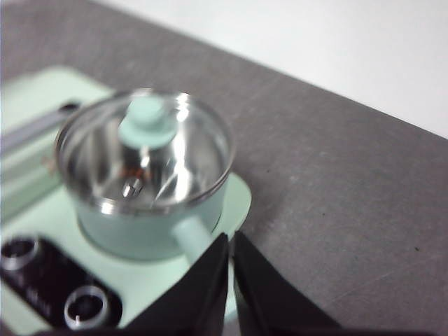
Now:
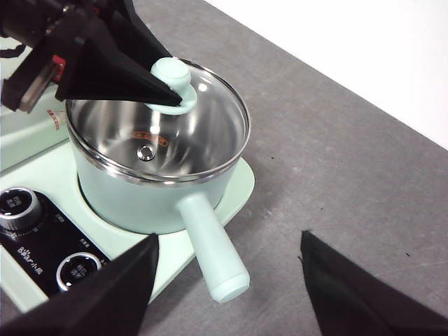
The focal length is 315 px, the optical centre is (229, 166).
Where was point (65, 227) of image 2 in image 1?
[68, 265]
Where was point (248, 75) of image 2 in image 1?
[234, 94]
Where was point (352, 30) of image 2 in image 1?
[328, 37]
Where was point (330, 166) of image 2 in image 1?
[327, 170]
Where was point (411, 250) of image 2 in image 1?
[419, 244]
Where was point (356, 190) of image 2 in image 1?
[356, 191]
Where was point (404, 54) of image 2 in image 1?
[382, 52]
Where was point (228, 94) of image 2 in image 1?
[211, 116]
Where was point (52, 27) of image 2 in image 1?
moved
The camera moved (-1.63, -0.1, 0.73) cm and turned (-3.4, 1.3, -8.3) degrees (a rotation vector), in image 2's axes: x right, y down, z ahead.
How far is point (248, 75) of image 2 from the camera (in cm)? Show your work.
Match in image 1: (234, 94)
Lens distortion: small
Without the rotation = (234, 94) rotated by (3.4, -1.3, 8.3) degrees = (239, 75)
Disparity in x = 239 - 248 = -9 px, too small to triangulate
Depth by eye ≈ 61.2 cm
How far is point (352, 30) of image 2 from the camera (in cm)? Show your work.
Match in image 1: (328, 37)
Lens distortion: small
Without the rotation = (328, 37) rotated by (3.4, -1.3, 8.3) degrees = (342, 31)
Disparity in x = 342 - 352 = -10 px
Pixels from centre = 342 - 229 = 113 px
Depth = (focal length * move right - pixels from centre * move ahead) / disparity = (315 * (-1.63) - 113 * 0.73) / (-10) = (-513.45 - 82.49) / (-10) = -595.94 / (-10) = 59.6 cm
